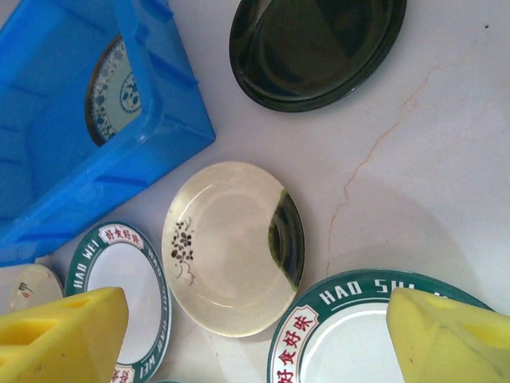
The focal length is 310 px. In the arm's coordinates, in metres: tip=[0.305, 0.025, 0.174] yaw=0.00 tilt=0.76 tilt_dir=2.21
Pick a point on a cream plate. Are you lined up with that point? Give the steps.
Cream plate: pixel (227, 248)
Spot straight below the gripper: (363, 259)
Error right in the picture ≈ -0.121 m
Error up in the picture ≈ 0.004 m
Picture right, in the arm's axes = (cos(yaw), sin(yaw)) = (cos(0.00), sin(0.00)) = (1.000, 0.000)
Picture up, in the arm's axes = (-sin(yaw), cos(yaw)) = (0.000, 1.000)
Move = error right × picture right + error up × picture up = -0.121 × (1.000, 0.000) + 0.004 × (0.000, 1.000) = (-0.121, 0.004) m
Target = tip + move = (0.305, 0.025) + (-0.121, 0.004) = (0.184, 0.029) m
Length of the move = √((-0.121)² + 0.004²) = 0.121 m
Lined up (within 0.02 m)? 0.121 ≥ 0.02, so no
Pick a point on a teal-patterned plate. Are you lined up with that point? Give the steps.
Teal-patterned plate: pixel (115, 92)
Spot straight below the gripper: (363, 259)
Error right in the picture ≈ -0.289 m
Error up in the picture ≈ 0.189 m
Picture right, in the arm's axes = (cos(yaw), sin(yaw)) = (cos(0.00), sin(0.00)) = (1.000, 0.000)
Picture up, in the arm's axes = (-sin(yaw), cos(yaw)) = (0.000, 1.000)
Move = error right × picture right + error up × picture up = -0.289 × (1.000, 0.000) + 0.189 × (0.000, 1.000) = (-0.289, 0.189) m
Target = tip + move = (0.305, 0.025) + (-0.289, 0.189) = (0.016, 0.214) m
Length of the move = √((-0.289)² + 0.189²) = 0.345 m
Lined up (within 0.02 m)? 0.345 ≥ 0.02, so no
